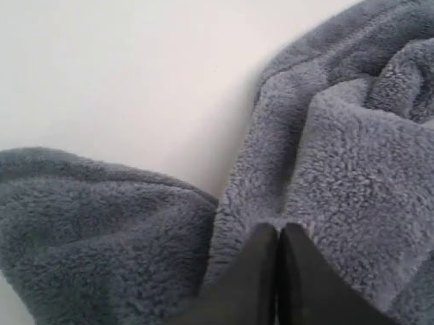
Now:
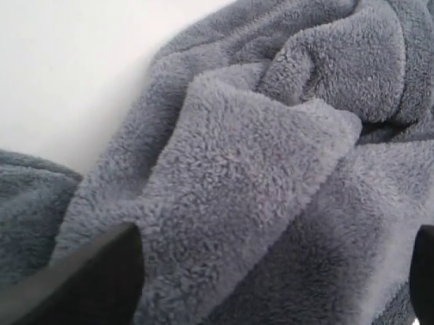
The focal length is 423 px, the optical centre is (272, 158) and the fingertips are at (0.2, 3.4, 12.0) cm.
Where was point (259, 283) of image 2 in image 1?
[404, 302]
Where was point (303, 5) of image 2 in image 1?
[398, 18]
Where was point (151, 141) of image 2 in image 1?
[274, 159]
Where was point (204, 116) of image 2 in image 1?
[338, 136]
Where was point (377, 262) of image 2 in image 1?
out of view
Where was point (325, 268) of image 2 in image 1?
out of view
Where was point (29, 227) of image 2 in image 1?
[179, 241]
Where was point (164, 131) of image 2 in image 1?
[283, 150]
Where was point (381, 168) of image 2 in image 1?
out of view
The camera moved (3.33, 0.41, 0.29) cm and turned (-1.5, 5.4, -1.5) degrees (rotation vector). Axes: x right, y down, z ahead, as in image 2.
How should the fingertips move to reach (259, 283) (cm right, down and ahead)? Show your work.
Match in image 1: (404, 302)
Lens distortion: small
With the camera's turn undone = (404, 302) rotated by (1.5, -5.4, 1.5) degrees = (357, 289)
Shift in x = 357 - 259 = 98 px
Pixels from centre = 357 - 272 = 85 px
Depth = (focal length * move right - pixels from centre * move ahead) / shift = (423 * 3.33 - 85 * 0.29) / 98 = (1408.59 - 24.65) / 98 = 1383.94 / 98 = 14.1 cm
Right of the camera = (x - centre x) * depth / focal length = (259 - 272) * 14.1 / 423 = -0.4 cm
Down from the camera = (y - centre y) * depth / focal length = (283 - 158) * 14.1 / 423 = 4.2 cm
Offset = (right, down, depth) - fingertips = (-0.4, 4.2, 14.1) - (0.2, 3.4, 12.0) = (-0.6, 0.8, 2.1) cm
Between the fingers? no
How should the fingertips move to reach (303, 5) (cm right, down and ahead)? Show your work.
Match in image 1: (398, 18)
Lens distortion: small
With the camera's turn undone = (398, 18) rotated by (1.5, -5.4, 1.5) degrees = (360, 12)
Shift in x = 360 - 303 = 57 px
Pixels from centre = 360 - 272 = 88 px
Depth = (focal length * move right - pixels from centre * move ahead) / shift = (423 * 3.33 - 88 * 0.29) / 57 = (1408.59 - 25.52) / 57 = 1383.07 / 57 = 24.3 cm
Right of the camera = (x - centre x) * depth / focal length = (303 - 272) * 24.3 / 423 = 1.8 cm
Down from the camera = (y - centre y) * depth / focal length = (5 - 158) * 24.3 / 423 = -8.8 cm
Offset = (right, down, depth) - fingertips = (1.8, -8.8, 24.3) - (0.2, 3.4, 12.0) = (1.6, -12.2, 12.3) cm
Between the fingers? no
